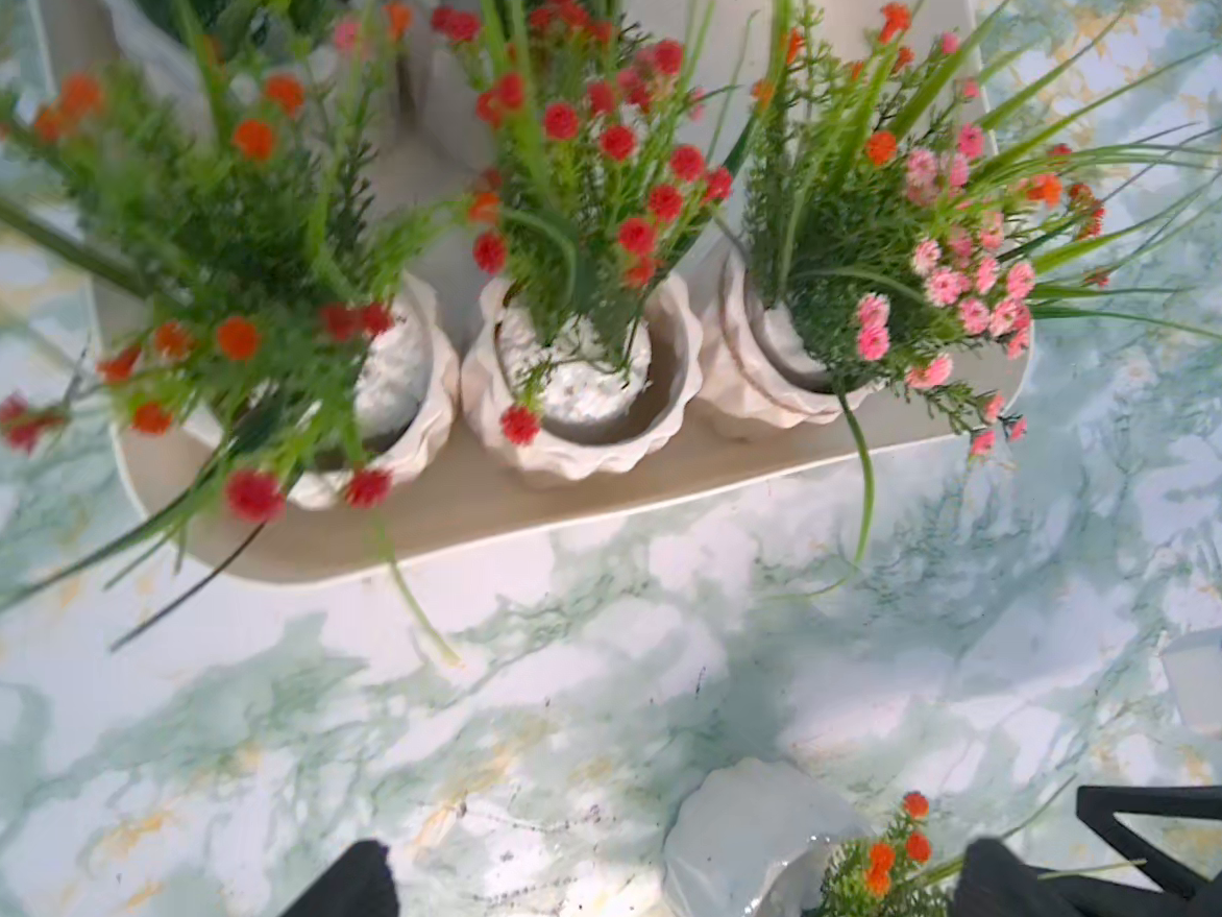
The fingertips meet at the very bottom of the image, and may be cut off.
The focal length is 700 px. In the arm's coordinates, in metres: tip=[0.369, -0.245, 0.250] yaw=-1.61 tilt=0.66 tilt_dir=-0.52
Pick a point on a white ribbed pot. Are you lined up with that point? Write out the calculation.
White ribbed pot: at (160, 55)
Going straight down, the gripper lands at: (484, 660)
Offset right in the image ≈ -0.112 m
Offset up in the image ≈ 0.186 m
Image right, in the arm's axes = (cos(yaw), sin(yaw)) = (cos(-1.61), sin(-1.61)) = (-0.039, -0.999)
Image up, in the arm's axes = (-sin(yaw), cos(yaw)) = (0.999, -0.039)
Move = offset right × image right + offset up × image up = -0.112 × (-0.039, -0.999) + 0.186 × (0.999, -0.039) = (0.190, 0.105) m
Target = tip + move = (0.369, -0.245) + (0.190, 0.105) = (0.559, -0.140) m
Length of the move = √(0.190² + 0.105²) = 0.217 m
Lined up (within 0.02 m)? 0.217 ≥ 0.02, so no
